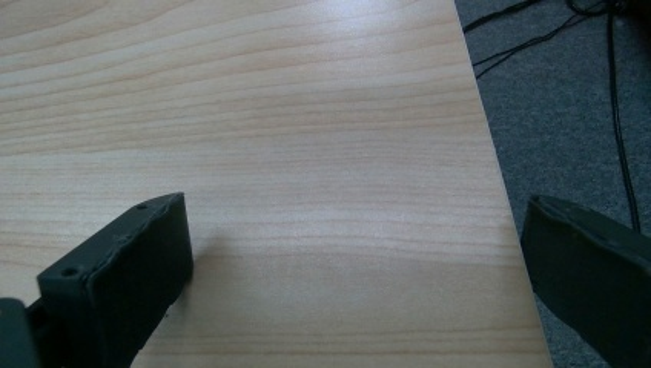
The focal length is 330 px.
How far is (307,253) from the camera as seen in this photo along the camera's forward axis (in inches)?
3.72

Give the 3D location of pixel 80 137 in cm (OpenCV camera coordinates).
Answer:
(-8.7, -1.7, 11.8)

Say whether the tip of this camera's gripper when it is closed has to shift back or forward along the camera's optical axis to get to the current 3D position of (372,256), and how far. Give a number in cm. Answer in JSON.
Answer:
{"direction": "back", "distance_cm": 2.0}

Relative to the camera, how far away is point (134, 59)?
0.133 meters

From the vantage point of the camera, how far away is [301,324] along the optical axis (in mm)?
87

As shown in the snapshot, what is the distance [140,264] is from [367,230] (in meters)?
0.058

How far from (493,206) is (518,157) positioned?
0.858 meters

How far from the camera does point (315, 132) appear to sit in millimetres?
112

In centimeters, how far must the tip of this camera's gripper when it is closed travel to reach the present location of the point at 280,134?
3.3

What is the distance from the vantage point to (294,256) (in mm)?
94

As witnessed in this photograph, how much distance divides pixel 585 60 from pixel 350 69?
1.131 m

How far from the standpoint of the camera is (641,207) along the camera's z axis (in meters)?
0.754

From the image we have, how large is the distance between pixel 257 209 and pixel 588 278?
82 millimetres

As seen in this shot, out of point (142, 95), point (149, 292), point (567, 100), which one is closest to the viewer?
point (149, 292)

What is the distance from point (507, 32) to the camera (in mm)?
1002

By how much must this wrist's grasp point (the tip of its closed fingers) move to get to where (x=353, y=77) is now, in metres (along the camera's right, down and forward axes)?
(0.002, -0.045, 0.008)

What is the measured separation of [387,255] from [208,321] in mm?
52

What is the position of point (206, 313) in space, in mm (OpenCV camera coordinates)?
(-32, 35, 90)

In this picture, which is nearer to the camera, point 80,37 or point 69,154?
point 69,154

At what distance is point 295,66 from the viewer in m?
0.125

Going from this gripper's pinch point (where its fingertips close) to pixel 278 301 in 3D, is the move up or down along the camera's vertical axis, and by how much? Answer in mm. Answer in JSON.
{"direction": "down", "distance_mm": 25}

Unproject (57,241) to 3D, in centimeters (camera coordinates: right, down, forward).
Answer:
(-8.2, 1.8, 10.2)

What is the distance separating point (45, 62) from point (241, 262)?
124mm

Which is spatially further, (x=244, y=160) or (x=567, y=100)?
(x=567, y=100)

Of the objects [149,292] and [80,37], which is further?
[80,37]

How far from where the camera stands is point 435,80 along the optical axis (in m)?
0.117

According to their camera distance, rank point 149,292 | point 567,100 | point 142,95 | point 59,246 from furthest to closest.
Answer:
point 567,100 → point 142,95 → point 59,246 → point 149,292
